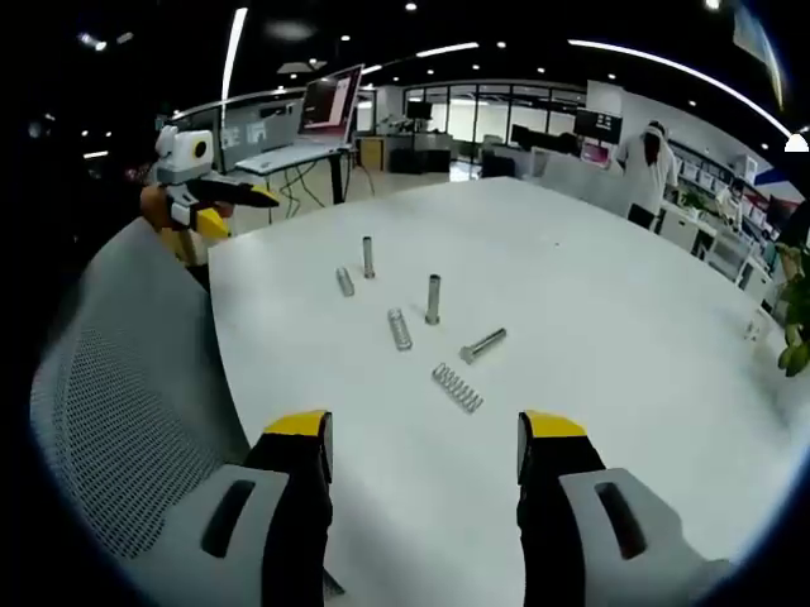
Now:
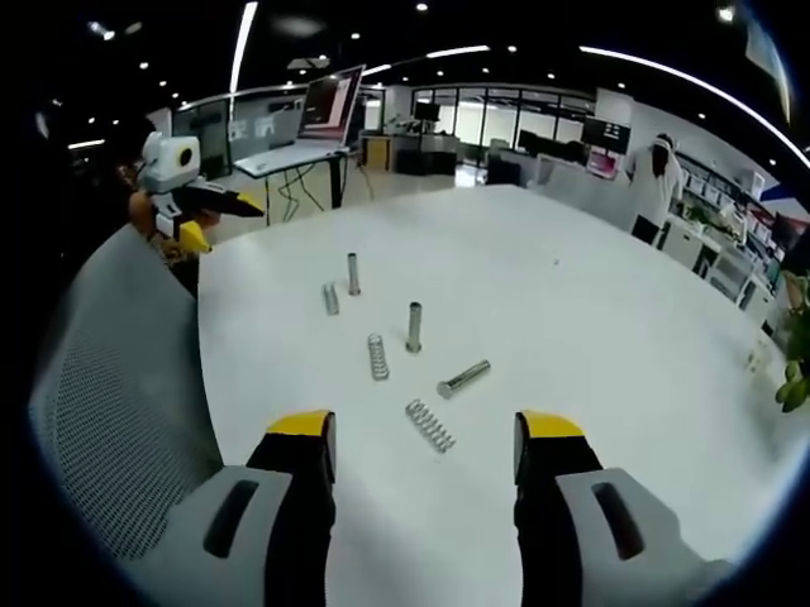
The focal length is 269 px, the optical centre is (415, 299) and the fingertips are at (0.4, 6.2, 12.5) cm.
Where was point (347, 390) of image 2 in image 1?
[369, 363]
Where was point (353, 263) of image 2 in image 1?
[368, 247]
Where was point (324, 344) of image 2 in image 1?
[344, 322]
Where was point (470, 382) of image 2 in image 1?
[490, 348]
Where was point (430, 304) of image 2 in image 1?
[444, 282]
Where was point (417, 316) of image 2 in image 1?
[436, 289]
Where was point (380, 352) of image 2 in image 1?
[401, 325]
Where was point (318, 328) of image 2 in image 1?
[335, 309]
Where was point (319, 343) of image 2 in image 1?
[339, 321]
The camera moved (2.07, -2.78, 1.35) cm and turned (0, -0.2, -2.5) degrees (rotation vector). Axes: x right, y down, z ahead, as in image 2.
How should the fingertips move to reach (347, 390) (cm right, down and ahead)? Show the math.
Match in image 1: (369, 363)
Lens distortion: too large to triangulate
Depth by eye ≈ 24.3 cm
Right of the camera ≈ -6.5 cm
Down from the camera ≈ 8.7 cm
Offset = (right, down, depth) - fingertips = (-6.5, 8.7, 24.3) - (0.4, 6.2, 12.5) = (-6.9, 2.5, 11.8) cm
Between the fingers? no
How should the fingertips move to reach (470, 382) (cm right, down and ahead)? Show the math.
Match in image 1: (490, 348)
Lens distortion: small
Without the rotation = (490, 348) rotated by (0, 0.2, 2.5) degrees = (489, 351)
Parallax in y = 351 - 382 = -31 px
Pixels from centre = 351 - 299 = 52 px
Depth = (focal length * move down - pixels from centre * move ahead) / parallax = (269 * (-2.78) - 52 * 1.35) / (-31) = (-747.82 - 70.2) / (-31) = -818.02 / (-31) = 26.4 cm
Right of the camera ≈ 5.7 cm
Down from the camera ≈ 8.6 cm
Offset = (right, down, depth) - fingertips = (5.7, 8.6, 26.4) - (0.4, 6.2, 12.5) = (5.3, 2.4, 13.9) cm
Between the fingers? no
